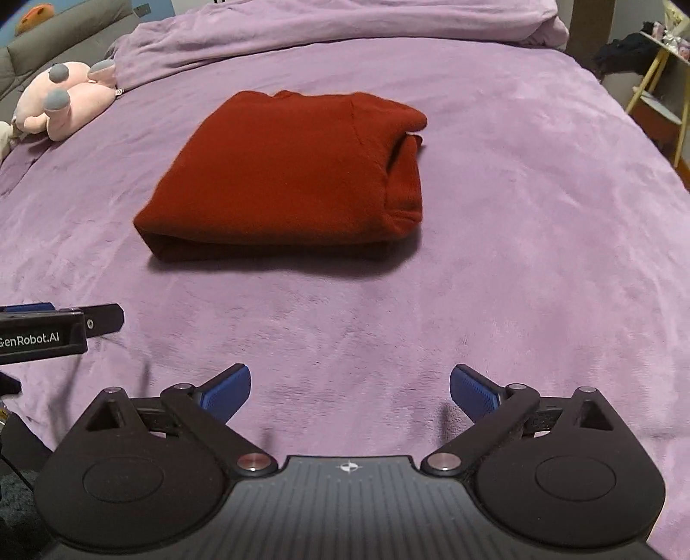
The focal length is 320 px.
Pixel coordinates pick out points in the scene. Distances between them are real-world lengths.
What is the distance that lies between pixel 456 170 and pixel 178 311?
0.896 ft

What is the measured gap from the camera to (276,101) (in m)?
0.318

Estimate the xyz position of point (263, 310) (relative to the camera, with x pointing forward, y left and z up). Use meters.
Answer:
(0.216, 0.058, -0.013)

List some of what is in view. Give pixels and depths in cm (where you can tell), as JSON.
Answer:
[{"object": "bunched purple duvet", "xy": [324, 26], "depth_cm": 57.6}, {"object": "grey sofa", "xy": [56, 43]}, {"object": "red garment", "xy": [293, 172], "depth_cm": 22.2}]

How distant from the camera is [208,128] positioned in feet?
0.901

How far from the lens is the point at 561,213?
0.238 meters

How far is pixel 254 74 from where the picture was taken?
52.4 centimetres

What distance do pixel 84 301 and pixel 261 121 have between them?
252 mm

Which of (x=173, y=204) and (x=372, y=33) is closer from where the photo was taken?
(x=173, y=204)

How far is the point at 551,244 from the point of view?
0.219m

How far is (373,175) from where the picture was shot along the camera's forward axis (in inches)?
8.09

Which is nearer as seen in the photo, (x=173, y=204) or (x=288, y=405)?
(x=288, y=405)

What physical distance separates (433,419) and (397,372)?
0.035m

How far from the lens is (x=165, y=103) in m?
0.528

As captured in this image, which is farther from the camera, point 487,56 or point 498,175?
point 487,56

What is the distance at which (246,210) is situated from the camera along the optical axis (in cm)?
21.5

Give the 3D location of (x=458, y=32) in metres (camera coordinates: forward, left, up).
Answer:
(0.556, -0.268, 0.629)

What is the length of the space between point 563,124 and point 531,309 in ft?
1.098
